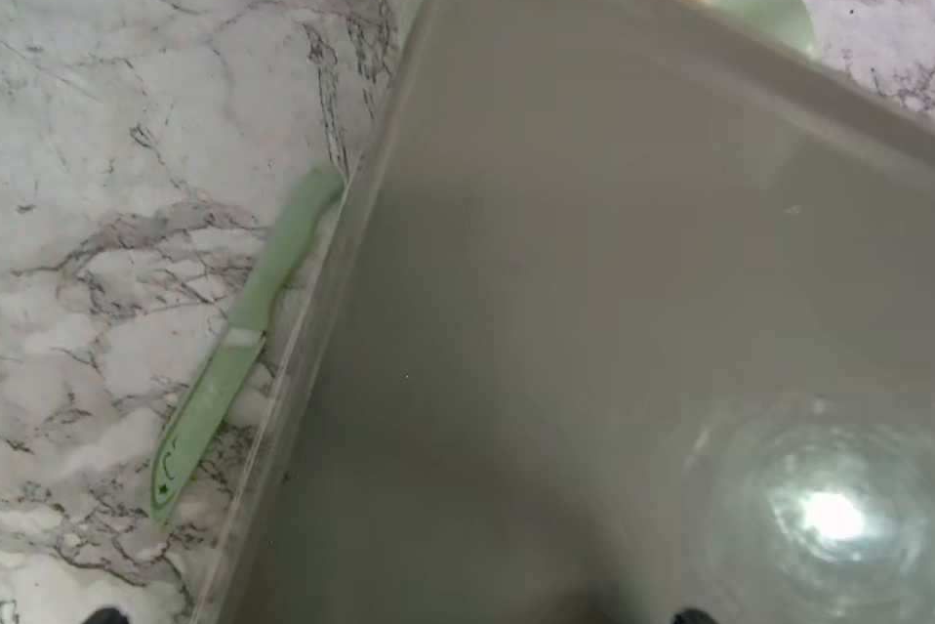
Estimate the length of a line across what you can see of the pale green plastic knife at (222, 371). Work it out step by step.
True size ≈ 16.2 cm
Opposite edges: (150, 507), (332, 169)
Size in pixels = √((332 - 150)² + (507 - 169)²) = 384 px
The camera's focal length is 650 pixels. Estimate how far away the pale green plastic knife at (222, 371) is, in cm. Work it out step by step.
Depth = focal length · true size / size in pixels = 650 · 16.2 / 384 = 27.4 cm
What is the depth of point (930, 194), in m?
0.129
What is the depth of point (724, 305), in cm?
11.6
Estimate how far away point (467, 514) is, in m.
0.099
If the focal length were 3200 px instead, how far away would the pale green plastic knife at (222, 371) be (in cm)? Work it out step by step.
Depth = focal length · true size / size in pixels = 3200 · 16.2 / 384 = 135.0 cm
